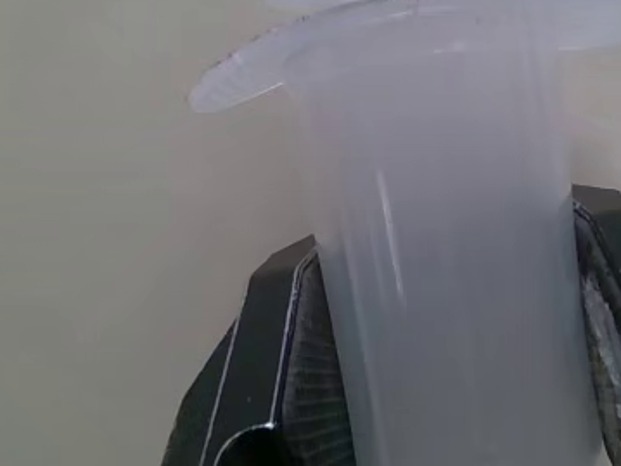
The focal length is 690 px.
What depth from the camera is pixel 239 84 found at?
0.090 meters

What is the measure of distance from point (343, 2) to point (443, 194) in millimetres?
24

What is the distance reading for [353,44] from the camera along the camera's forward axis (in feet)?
0.238

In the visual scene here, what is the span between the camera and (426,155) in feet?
0.240

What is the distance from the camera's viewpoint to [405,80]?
0.239 ft

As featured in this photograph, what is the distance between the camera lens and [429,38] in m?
0.071

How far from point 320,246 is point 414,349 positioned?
1.6 centimetres

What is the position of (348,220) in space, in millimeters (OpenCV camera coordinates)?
(4, -1, 77)

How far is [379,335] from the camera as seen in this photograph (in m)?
0.077

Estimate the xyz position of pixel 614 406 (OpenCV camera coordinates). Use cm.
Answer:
(3.2, 1.8, 7.0)

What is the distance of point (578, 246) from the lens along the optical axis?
0.075 meters

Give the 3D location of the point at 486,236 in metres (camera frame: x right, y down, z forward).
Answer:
(0.019, 0.000, 0.073)

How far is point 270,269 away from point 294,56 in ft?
0.081

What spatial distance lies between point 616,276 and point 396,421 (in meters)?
0.030

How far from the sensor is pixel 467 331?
0.248 feet

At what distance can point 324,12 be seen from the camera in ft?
0.238
